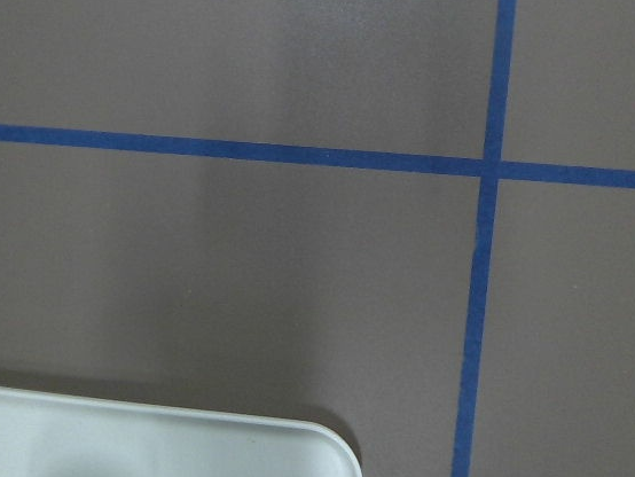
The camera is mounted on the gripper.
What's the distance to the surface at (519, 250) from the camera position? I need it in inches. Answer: Close to 11.9 in.
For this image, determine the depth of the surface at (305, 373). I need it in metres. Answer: It's about 0.307 m away.
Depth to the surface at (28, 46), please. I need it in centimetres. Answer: It's 30.8 cm away.
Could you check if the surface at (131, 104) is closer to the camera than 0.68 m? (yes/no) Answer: yes
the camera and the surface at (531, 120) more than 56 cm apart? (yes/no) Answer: no
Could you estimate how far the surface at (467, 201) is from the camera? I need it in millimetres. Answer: About 303 mm.
